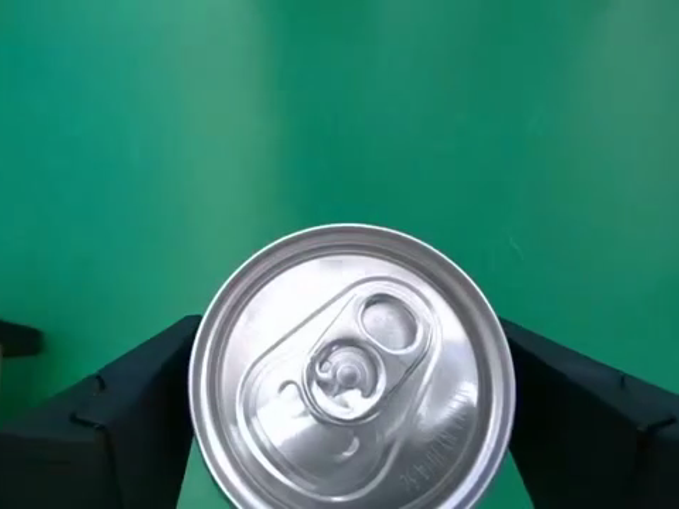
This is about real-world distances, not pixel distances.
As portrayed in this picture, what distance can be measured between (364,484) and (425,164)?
0.212 metres

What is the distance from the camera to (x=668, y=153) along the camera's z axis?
269 mm

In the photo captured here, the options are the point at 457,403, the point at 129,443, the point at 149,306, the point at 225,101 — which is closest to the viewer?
the point at 129,443

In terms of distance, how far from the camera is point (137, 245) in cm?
24.8

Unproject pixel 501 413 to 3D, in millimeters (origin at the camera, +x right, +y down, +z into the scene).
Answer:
(28, 28, 83)

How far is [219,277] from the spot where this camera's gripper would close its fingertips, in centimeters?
14.8

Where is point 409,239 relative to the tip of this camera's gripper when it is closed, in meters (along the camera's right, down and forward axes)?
(0.012, -0.023, -0.020)

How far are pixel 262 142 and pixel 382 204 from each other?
81mm

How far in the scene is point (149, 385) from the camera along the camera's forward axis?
2.77 inches

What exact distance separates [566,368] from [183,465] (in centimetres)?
7.3

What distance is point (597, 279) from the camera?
9.63 inches

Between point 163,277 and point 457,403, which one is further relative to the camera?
point 163,277

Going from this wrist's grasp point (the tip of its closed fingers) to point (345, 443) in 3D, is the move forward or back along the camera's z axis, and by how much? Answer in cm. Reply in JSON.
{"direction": "back", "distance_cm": 2.8}

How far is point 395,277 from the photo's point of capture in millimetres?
90

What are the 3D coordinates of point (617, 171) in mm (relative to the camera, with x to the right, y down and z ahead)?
(153, -46, 265)

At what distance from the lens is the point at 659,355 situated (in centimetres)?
23.2

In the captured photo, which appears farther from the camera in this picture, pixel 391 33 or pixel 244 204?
pixel 391 33

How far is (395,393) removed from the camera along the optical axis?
0.084 meters

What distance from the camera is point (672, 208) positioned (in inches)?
10.13

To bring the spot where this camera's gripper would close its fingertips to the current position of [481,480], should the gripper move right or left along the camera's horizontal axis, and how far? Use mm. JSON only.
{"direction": "right", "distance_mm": 23}

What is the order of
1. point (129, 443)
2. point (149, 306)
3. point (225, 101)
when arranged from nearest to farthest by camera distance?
point (129, 443) < point (149, 306) < point (225, 101)

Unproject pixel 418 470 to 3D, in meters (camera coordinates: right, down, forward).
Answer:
(0.013, 0.037, 0.080)

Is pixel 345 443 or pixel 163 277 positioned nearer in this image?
pixel 345 443

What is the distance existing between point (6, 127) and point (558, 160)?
1.099 ft

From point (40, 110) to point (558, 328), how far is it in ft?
1.080

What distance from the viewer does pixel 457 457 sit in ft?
0.266

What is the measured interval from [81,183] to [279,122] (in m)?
0.124
